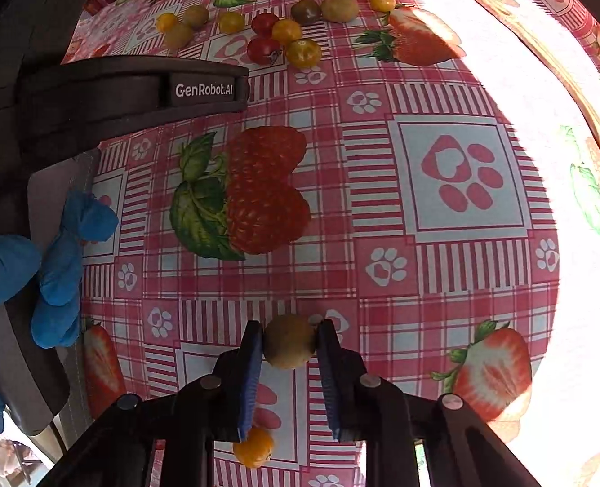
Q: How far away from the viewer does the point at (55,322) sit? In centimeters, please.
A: 7.2 centimeters
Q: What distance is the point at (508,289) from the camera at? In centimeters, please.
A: 11.0 centimeters
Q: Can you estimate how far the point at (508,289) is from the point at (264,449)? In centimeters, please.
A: 14.6 centimeters
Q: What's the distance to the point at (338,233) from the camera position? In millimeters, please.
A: 132 millimeters
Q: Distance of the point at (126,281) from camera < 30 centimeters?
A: Yes
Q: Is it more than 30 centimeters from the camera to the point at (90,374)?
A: No
